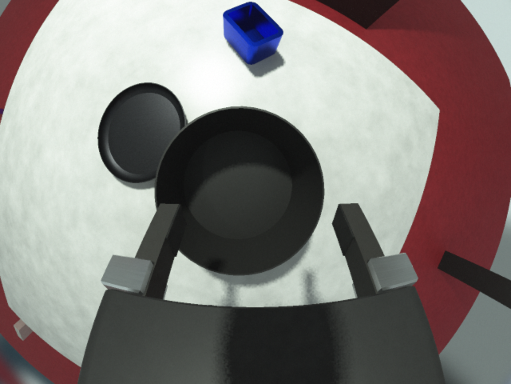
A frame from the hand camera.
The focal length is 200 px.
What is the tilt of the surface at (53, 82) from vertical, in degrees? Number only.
90

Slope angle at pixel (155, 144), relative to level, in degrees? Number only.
0

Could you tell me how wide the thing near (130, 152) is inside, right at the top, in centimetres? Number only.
15.7

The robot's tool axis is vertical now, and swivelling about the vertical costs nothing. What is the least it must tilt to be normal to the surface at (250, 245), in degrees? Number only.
84

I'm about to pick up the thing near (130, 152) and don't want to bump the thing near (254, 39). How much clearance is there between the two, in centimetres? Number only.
12.3

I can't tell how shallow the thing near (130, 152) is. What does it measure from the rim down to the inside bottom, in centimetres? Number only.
1.6

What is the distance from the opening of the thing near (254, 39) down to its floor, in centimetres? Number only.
4.9

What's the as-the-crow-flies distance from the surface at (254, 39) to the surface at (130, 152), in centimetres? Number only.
27.6

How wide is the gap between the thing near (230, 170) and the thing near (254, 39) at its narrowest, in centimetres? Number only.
10.9

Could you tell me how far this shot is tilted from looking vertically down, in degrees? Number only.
10

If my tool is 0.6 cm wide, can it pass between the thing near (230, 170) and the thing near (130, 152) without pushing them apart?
Yep.

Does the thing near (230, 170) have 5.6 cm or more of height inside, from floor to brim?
Yep.

